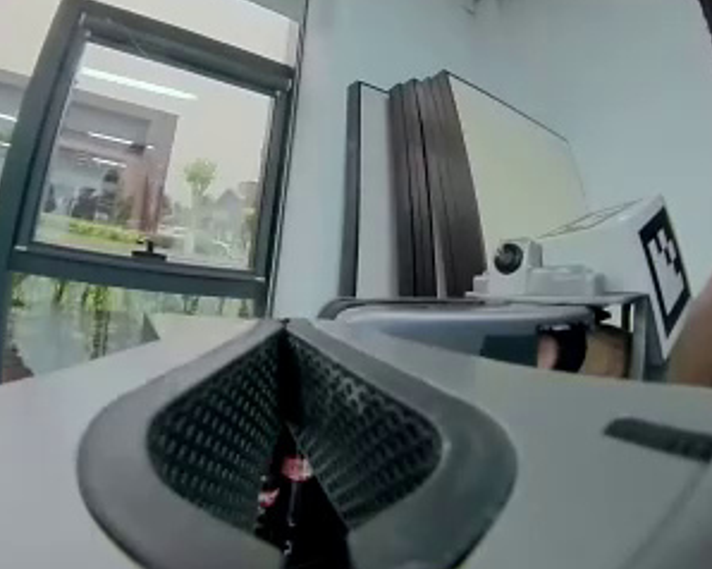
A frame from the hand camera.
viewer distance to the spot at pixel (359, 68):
1146 millimetres
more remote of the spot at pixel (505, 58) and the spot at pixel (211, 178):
The spot at pixel (505, 58)
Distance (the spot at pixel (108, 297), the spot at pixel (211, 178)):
550 millimetres
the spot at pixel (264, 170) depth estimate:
1285 millimetres
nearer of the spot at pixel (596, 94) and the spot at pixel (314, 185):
The spot at pixel (314, 185)
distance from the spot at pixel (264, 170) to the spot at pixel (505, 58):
1419 millimetres
